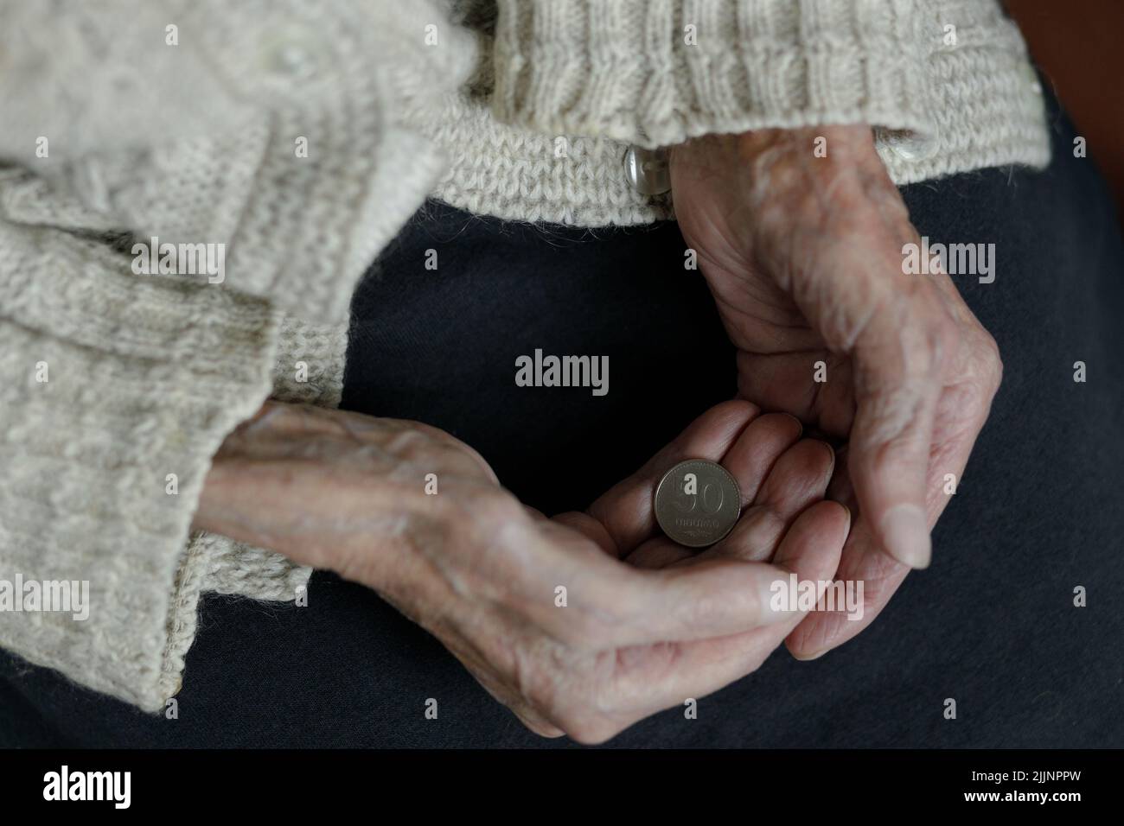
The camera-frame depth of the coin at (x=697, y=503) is 38.4cm.
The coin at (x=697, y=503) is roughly 2.3cm across.
